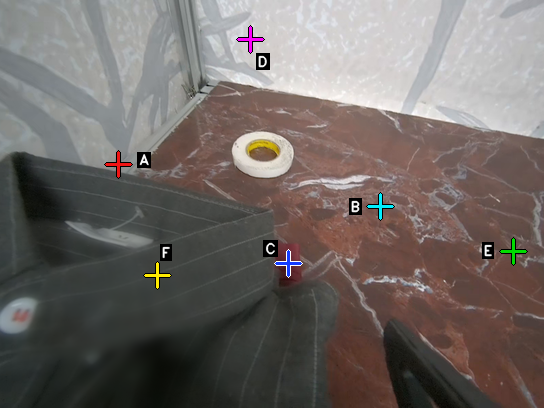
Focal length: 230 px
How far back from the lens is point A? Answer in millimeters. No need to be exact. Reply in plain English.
Point A is at a depth of 329 mm.

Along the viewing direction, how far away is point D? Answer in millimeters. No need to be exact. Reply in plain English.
Point D appears at a camera distance of 390 mm.

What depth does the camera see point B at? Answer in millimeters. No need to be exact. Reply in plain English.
From the lens, point B is about 241 mm away.

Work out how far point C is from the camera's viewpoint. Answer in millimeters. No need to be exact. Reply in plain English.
The camera is separated from point C by 152 mm.

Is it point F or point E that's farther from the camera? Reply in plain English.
Between point F and point E, the object deeper in the scene is point E.

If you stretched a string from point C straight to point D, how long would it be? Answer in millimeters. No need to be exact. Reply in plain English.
From point C to point D it is 386 mm.

